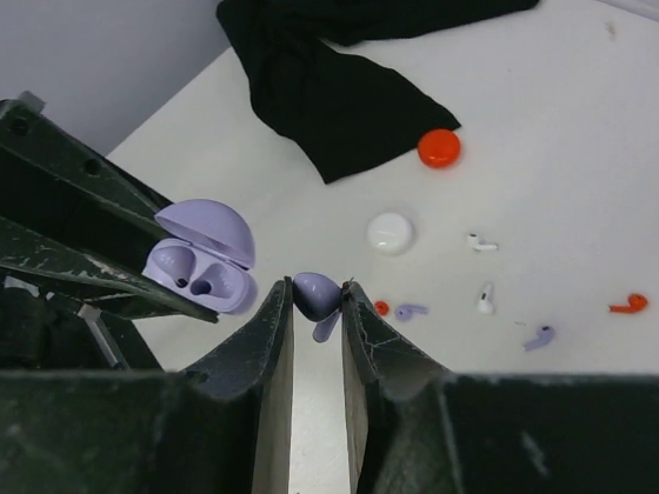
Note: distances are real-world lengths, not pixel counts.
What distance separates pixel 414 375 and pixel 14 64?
0.730 meters

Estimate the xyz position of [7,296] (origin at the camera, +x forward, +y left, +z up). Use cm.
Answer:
(45.8, 32.5, -5.1)

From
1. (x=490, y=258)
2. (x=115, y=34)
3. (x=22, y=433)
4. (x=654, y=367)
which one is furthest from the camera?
(x=115, y=34)

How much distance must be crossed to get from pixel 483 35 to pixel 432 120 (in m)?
0.153

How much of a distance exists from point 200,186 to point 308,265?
0.683ft

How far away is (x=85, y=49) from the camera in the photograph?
25.40 inches

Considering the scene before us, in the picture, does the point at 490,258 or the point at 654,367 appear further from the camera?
the point at 490,258

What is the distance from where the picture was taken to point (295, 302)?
5.60 inches

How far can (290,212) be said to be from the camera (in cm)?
56.8

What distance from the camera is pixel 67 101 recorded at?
26.48 inches

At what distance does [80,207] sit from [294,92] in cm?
43.0

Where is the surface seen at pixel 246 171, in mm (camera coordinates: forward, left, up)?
(616, 112, 102)

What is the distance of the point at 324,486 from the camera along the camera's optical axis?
0.433 metres

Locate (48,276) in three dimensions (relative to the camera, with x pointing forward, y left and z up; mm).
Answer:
(213, 132, -14)

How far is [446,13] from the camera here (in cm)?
61.8

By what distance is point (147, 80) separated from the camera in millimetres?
733

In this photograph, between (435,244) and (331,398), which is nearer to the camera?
(331,398)

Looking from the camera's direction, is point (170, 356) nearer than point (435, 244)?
No

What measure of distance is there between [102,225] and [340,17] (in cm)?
51.4

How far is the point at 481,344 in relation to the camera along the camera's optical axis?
44.5 centimetres

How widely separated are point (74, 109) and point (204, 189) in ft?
0.857

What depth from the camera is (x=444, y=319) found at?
0.464 meters

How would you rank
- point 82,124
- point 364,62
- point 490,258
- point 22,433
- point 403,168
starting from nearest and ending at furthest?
point 22,433, point 490,258, point 403,168, point 364,62, point 82,124
